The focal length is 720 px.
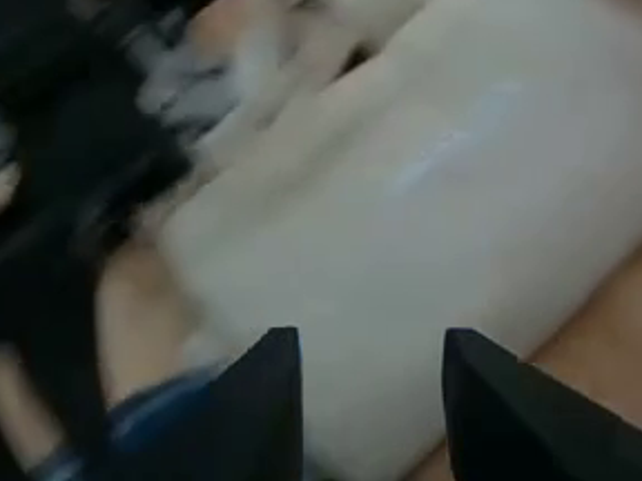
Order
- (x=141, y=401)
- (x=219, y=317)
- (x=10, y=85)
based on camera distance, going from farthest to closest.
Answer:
(x=219, y=317)
(x=141, y=401)
(x=10, y=85)

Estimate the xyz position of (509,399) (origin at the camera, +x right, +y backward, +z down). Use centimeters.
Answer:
(2.1, -8.2, 1.8)

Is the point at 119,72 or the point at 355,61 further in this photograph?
the point at 355,61

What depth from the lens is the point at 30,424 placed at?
446mm

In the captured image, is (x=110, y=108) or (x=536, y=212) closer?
(x=110, y=108)

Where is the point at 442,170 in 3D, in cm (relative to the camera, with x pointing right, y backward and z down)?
(6.5, -39.1, -3.7)

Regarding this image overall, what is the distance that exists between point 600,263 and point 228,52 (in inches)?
13.21

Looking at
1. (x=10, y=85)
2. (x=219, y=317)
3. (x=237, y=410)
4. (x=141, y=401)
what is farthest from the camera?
(x=219, y=317)

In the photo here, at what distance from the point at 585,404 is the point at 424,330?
268 millimetres

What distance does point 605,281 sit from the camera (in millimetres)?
361

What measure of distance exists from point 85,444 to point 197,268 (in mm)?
213

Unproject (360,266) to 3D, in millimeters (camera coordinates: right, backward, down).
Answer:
(20, -381, 13)

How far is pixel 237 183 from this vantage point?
0.444 meters

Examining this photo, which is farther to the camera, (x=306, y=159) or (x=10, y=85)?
(x=306, y=159)

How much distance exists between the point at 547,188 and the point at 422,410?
0.409 ft

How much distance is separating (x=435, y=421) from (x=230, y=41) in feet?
1.174

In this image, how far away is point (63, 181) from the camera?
0.670ft

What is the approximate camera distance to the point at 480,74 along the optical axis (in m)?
0.414

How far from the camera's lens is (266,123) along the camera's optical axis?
1.489ft

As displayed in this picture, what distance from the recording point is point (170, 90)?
54.4cm

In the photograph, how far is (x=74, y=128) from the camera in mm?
202

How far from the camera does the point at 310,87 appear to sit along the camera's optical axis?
17.97 inches
